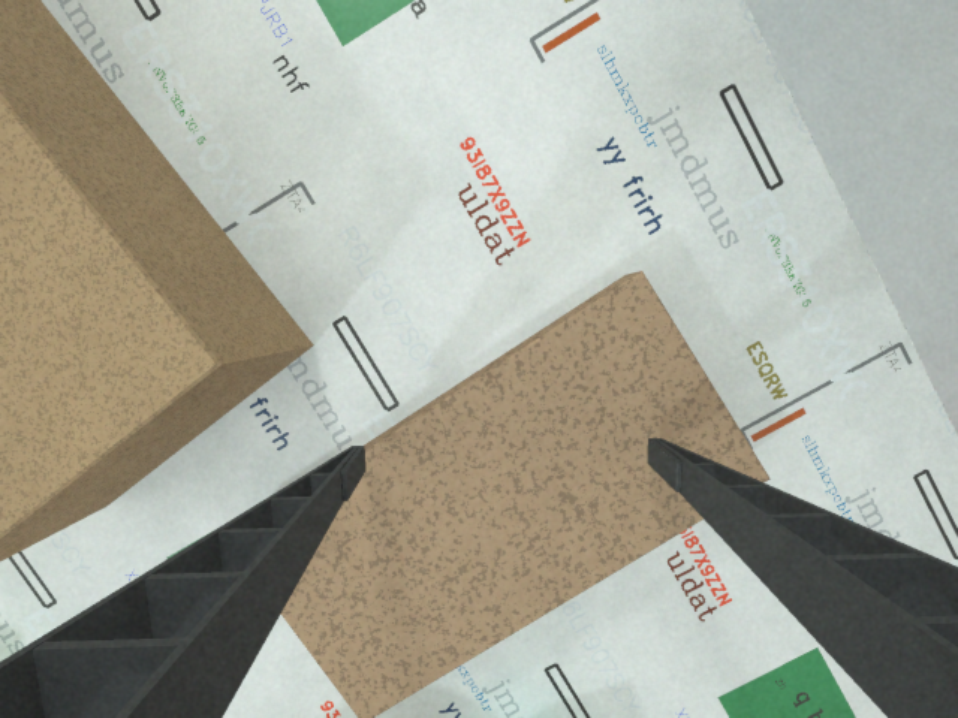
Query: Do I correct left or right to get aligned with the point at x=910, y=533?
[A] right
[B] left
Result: [A] right
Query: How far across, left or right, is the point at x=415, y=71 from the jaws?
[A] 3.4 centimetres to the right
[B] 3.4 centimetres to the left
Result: [B] 3.4 centimetres to the left
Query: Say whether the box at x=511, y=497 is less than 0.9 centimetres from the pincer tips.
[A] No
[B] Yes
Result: [A] No
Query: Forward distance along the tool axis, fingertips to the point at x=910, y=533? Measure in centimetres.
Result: 2.4 centimetres.
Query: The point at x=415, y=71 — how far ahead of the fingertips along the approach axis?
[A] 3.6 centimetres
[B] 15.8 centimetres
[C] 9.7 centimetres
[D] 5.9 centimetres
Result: [A] 3.6 centimetres
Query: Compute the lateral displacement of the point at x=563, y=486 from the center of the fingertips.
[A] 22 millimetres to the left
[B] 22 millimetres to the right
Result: [B] 22 millimetres to the right
